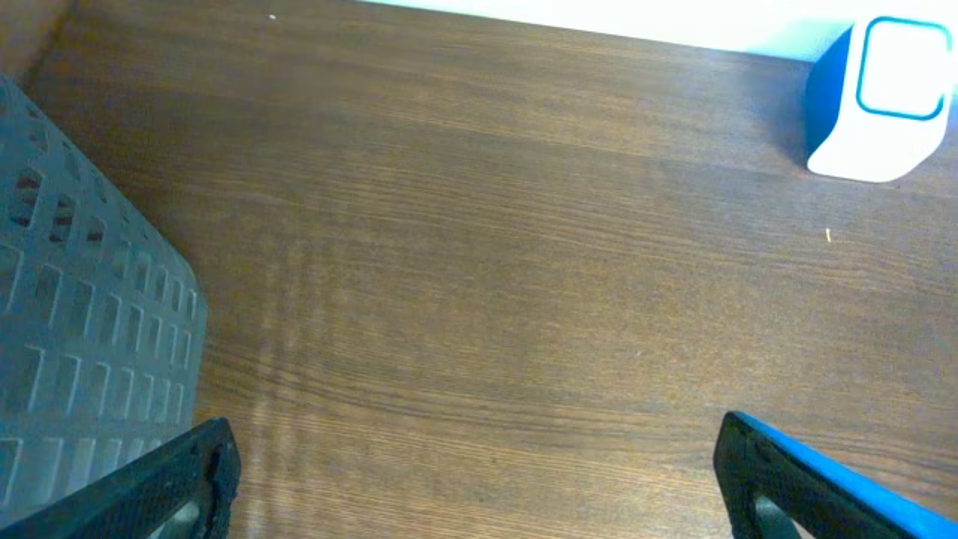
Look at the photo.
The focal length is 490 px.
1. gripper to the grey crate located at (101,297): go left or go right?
left
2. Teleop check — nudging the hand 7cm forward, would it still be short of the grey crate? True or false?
true
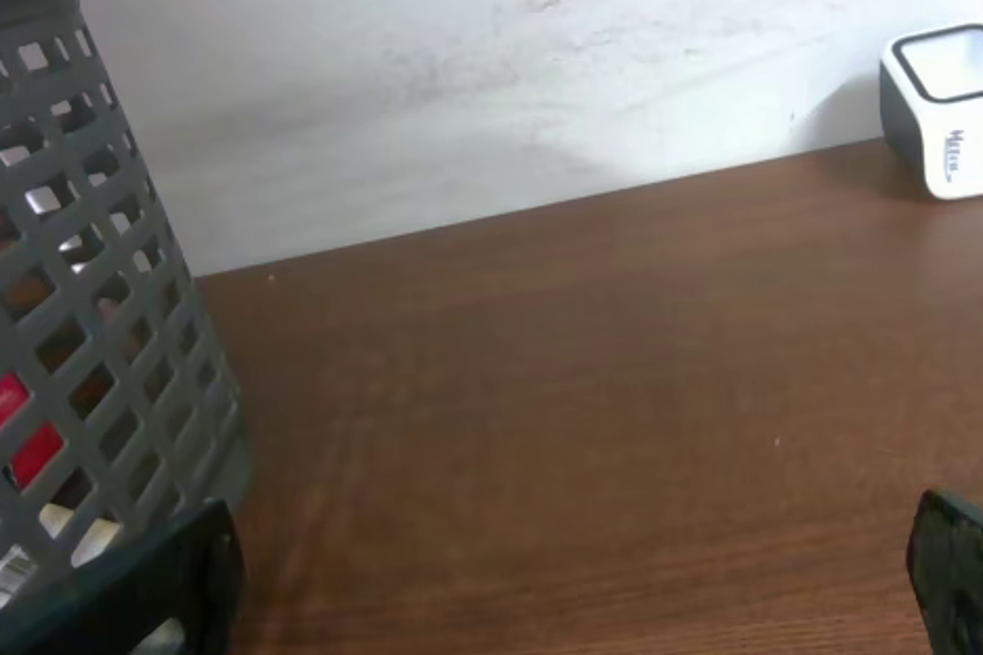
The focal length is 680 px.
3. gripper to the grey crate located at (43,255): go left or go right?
left
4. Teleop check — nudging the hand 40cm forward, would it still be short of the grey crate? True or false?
false
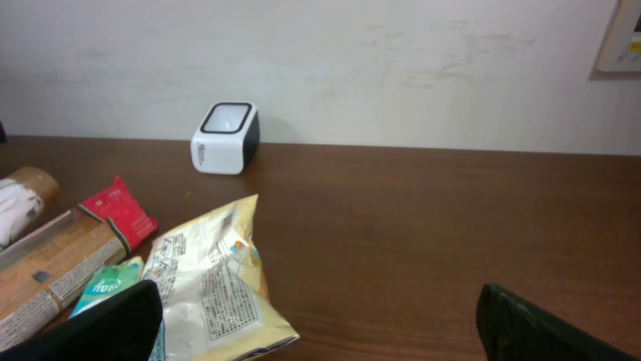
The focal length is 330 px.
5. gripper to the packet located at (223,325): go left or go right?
left
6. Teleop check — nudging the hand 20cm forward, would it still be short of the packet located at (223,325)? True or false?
false
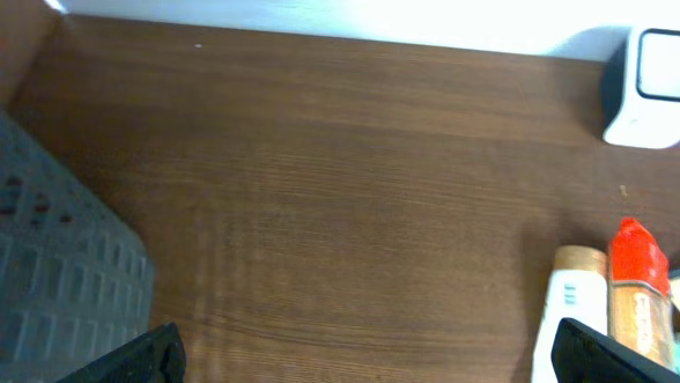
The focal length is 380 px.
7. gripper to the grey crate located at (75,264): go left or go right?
left
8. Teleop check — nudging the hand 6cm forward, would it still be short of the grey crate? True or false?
true
